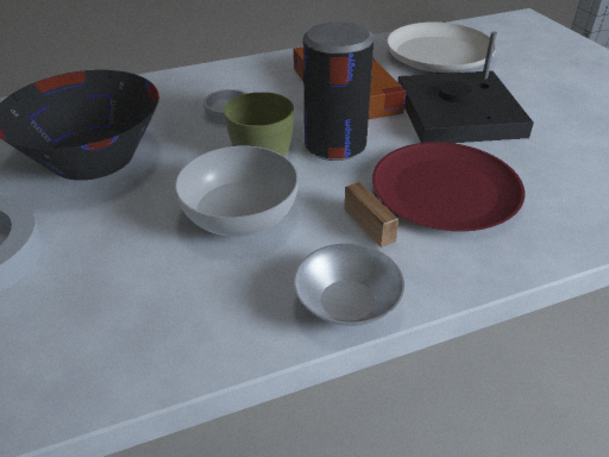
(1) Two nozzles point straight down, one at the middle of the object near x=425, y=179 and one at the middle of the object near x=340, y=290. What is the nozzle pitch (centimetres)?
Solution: approximately 17.3 centimeters
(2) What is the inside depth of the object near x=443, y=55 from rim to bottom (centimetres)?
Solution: approximately 1.6 centimeters
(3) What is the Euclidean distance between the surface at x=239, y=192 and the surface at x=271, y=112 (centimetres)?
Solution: approximately 11.7 centimeters
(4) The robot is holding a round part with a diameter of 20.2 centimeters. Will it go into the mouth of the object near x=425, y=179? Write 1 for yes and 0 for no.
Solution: 0
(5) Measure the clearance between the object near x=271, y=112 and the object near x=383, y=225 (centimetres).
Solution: approximately 9.5 centimeters
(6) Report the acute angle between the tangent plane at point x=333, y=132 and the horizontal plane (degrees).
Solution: approximately 90°
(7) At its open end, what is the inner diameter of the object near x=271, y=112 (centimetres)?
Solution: approximately 6.7 centimeters
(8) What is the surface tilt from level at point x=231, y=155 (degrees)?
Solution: approximately 83°
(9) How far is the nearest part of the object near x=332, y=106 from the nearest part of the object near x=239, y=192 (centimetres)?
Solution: approximately 5.8 centimeters
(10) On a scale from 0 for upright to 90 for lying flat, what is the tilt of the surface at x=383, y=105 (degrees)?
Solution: approximately 0°
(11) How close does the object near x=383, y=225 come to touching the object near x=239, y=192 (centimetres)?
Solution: approximately 4.3 centimeters
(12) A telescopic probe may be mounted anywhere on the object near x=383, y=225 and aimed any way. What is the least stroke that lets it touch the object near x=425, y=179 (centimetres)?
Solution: approximately 1.3 centimeters
